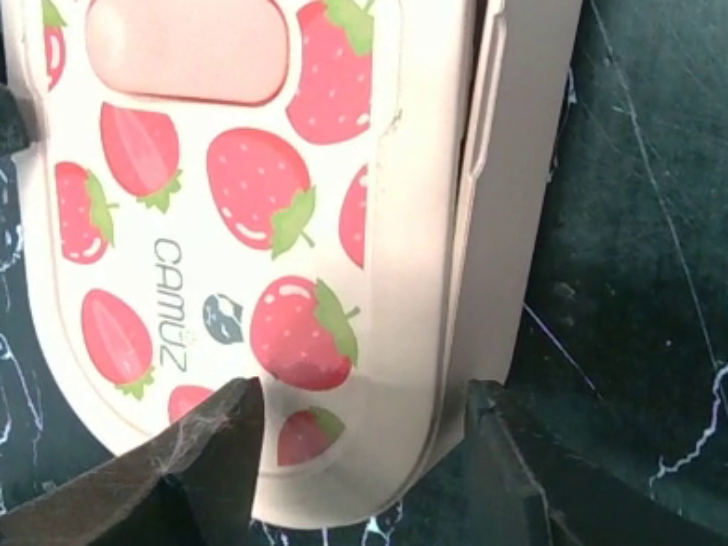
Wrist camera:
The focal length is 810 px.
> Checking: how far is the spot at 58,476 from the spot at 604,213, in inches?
8.8
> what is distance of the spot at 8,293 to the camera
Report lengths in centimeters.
28.6
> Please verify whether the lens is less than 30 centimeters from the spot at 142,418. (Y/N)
Y
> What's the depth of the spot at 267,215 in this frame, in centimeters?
14.6
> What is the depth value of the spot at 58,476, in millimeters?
295
